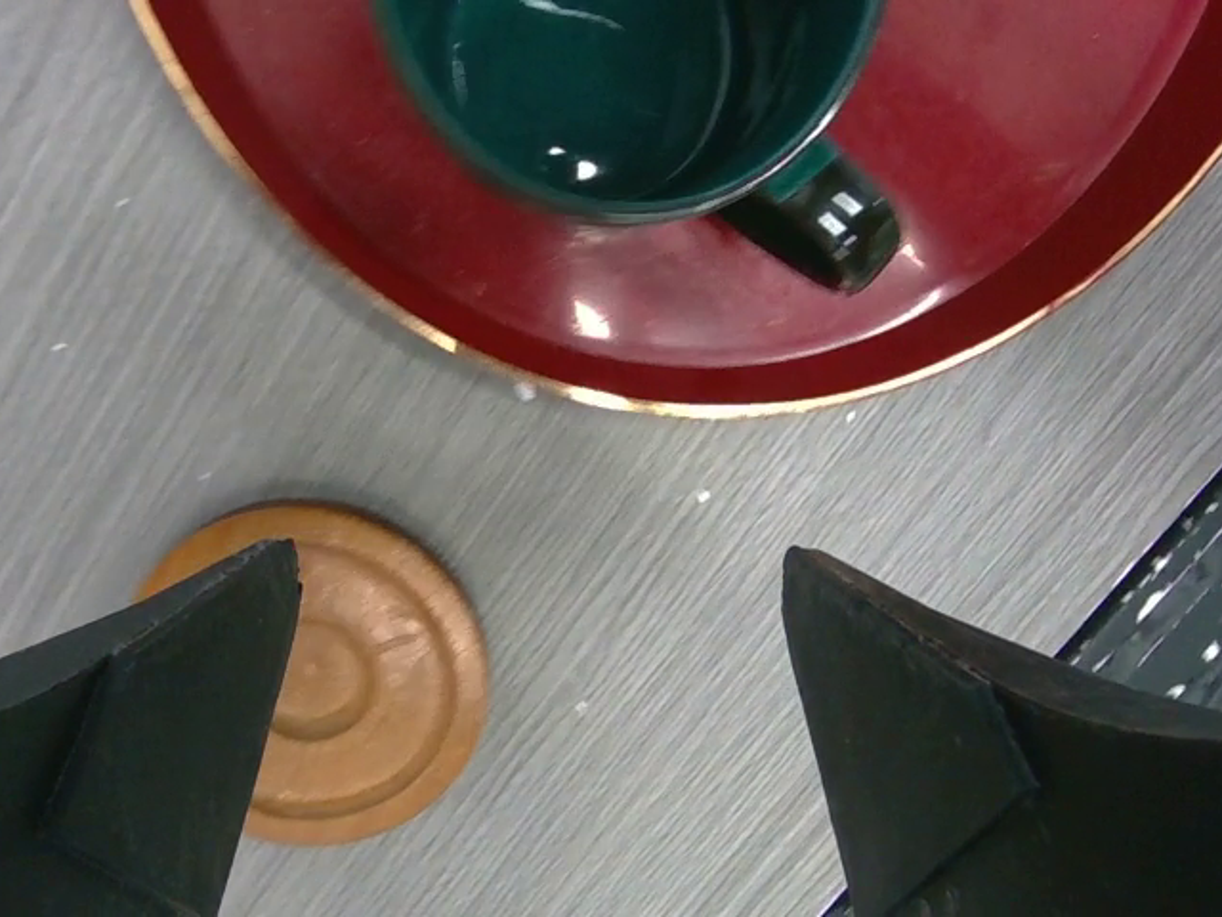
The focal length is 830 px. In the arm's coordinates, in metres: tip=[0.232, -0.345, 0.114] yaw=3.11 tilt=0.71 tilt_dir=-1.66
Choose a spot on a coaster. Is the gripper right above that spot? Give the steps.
Coaster: pixel (386, 686)
Going straight down, the gripper lands at: (526, 472)
Offset right in the picture ~ -0.043 m
Offset up in the picture ~ -0.064 m
Picture right, in the arm's axes = (cos(yaw), sin(yaw)) = (cos(3.11), sin(3.11)) = (-1.000, 0.032)
Picture up, in the arm's axes = (-sin(yaw), cos(yaw)) = (-0.032, -1.000)
Move = offset right * picture right + offset up * picture up = -0.043 * (-1.000, 0.032) + (-0.064) * (-0.032, -1.000) = (0.045, 0.063) m
New position = tip + move = (0.232, -0.345) + (0.045, 0.063) = (0.277, -0.282) m
Length of the move = sqrt(0.045**2 + 0.063**2) = 0.077 m
Lined up (within 0.02 m)? 0.077 >= 0.02, so no
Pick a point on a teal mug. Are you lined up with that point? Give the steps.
Teal mug: pixel (638, 109)
Going straight down, the gripper lands at: (526, 472)
Offset right in the picture ~ 0.030 m
Offset up in the picture ~ 0.100 m
Picture right, in the arm's axes = (cos(yaw), sin(yaw)) = (cos(3.11), sin(3.11)) = (-1.000, 0.032)
Picture up, in the arm's axes = (-sin(yaw), cos(yaw)) = (-0.032, -1.000)
Move = offset right * picture right + offset up * picture up = 0.030 * (-1.000, 0.032) + 0.100 * (-0.032, -1.000) = (-0.033, -0.099) m
New position = tip + move = (0.232, -0.345) + (-0.033, -0.099) = (0.199, -0.444) m
Length of the move = sqrt((-0.033)**2 + (-0.099)**2) = 0.104 m
Lined up (within 0.02 m)? 0.104 >= 0.02, so no
